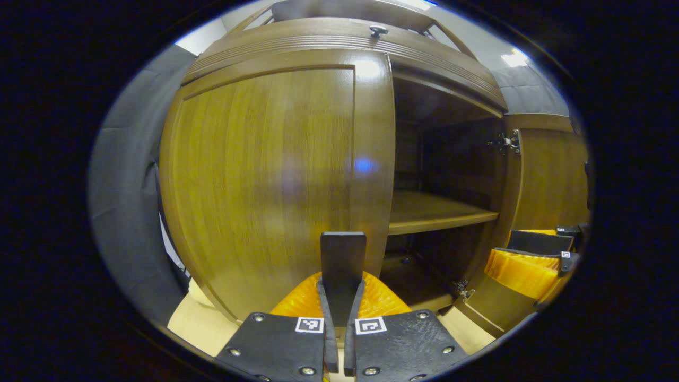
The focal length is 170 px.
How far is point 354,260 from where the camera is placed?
0.09m

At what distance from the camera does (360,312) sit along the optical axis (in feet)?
0.22

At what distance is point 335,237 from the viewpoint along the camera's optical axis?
0.302 feet

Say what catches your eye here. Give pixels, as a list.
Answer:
- grey padded wall [122,185]

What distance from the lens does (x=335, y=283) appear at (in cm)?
9.4

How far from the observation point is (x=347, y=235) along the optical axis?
3.62 inches

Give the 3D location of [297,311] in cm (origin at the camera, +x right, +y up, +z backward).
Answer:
(-2.2, -7.0, -6.7)

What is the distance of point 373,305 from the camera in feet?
0.24

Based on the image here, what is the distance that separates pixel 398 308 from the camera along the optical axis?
0.07 meters

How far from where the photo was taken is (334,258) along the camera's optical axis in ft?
0.31

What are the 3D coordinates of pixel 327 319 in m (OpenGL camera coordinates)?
(-0.006, -0.070, -0.061)
